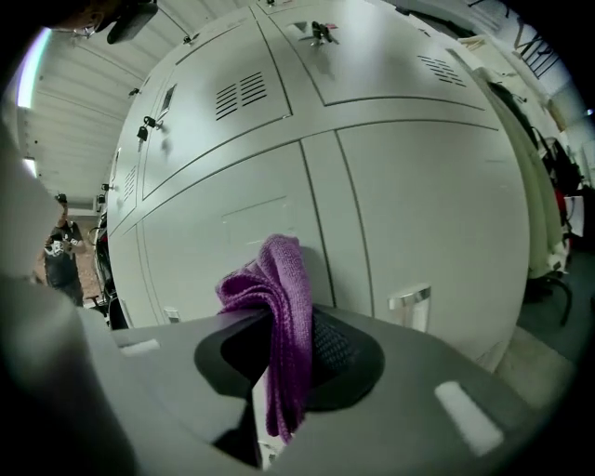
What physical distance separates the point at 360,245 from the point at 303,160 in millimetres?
81

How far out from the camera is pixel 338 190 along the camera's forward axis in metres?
0.10

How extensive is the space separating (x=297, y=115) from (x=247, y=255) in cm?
13.5

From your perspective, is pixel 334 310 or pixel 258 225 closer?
pixel 334 310

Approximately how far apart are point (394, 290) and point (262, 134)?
0.18 metres

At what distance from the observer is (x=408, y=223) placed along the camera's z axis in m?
0.09

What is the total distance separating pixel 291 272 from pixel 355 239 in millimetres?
53

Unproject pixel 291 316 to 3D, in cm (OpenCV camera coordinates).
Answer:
(-0.3, 5.1, 8.2)

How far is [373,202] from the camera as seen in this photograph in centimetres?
9.7

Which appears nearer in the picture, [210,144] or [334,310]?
[334,310]

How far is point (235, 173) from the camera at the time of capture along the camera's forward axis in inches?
4.67

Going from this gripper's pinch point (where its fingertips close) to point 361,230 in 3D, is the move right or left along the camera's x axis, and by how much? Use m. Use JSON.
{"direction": "right", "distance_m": 0.055}

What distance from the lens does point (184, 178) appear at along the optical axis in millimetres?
134

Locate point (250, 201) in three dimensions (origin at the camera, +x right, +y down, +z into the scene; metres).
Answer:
(-0.040, -0.030, 0.116)

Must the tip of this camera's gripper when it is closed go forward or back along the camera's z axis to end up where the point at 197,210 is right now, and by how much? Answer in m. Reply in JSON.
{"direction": "forward", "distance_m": 0.023}

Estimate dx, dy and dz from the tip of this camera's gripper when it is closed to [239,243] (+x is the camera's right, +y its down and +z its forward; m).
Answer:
(-0.044, -0.047, 0.014)

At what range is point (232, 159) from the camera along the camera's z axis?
11.9 centimetres

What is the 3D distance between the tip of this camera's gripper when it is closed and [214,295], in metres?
0.08

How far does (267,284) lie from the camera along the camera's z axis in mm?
95

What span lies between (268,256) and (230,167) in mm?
93

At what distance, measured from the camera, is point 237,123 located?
0.386 ft

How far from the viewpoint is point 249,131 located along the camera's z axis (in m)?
0.12

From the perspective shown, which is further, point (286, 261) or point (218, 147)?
point (218, 147)

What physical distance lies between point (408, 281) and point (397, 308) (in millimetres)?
25

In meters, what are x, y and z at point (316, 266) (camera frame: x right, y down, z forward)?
(0.016, 0.024, 0.107)
